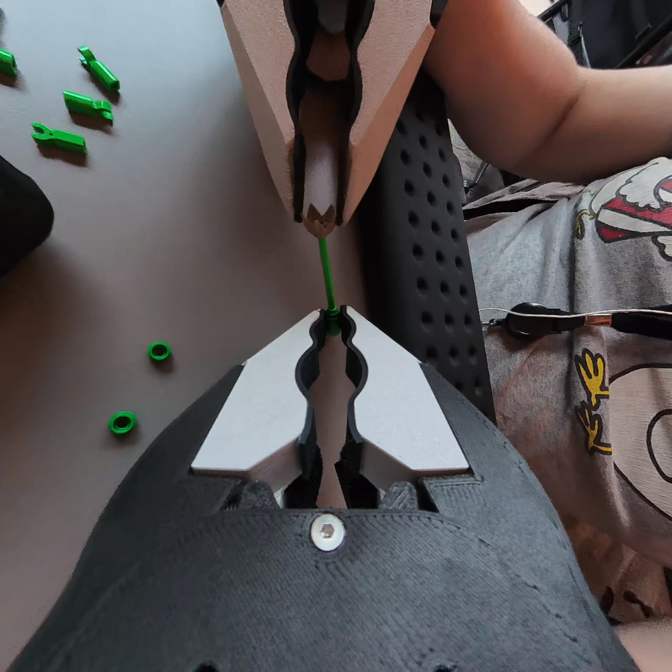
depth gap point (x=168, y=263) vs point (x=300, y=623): 7.8 cm
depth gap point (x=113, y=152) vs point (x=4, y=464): 2.8 cm
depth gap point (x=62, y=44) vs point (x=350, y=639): 7.1 cm
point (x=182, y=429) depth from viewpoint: 7.4 cm
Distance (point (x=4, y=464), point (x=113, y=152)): 11.7 cm
